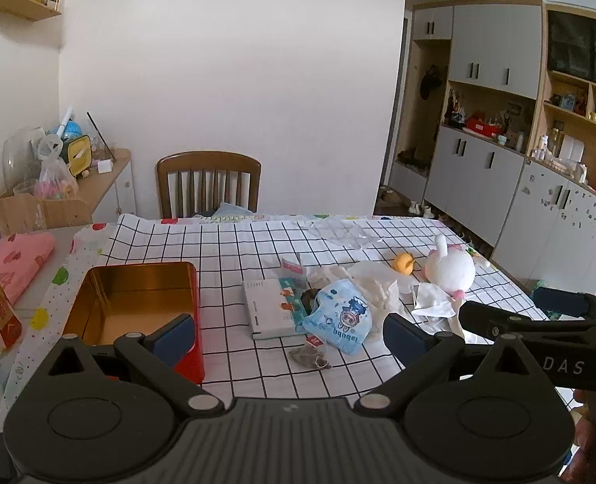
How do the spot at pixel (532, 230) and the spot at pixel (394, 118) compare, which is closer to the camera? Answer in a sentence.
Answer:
That would be the spot at pixel (532, 230).
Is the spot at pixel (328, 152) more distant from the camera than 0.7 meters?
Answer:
Yep
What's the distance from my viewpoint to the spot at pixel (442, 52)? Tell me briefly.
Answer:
2.39 meters.
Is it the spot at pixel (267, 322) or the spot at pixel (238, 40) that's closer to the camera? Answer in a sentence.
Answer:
The spot at pixel (267, 322) is closest.
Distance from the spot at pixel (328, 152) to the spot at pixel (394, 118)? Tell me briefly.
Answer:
Straight line: 2.02 meters.
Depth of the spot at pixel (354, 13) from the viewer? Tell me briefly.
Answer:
1.07 meters.
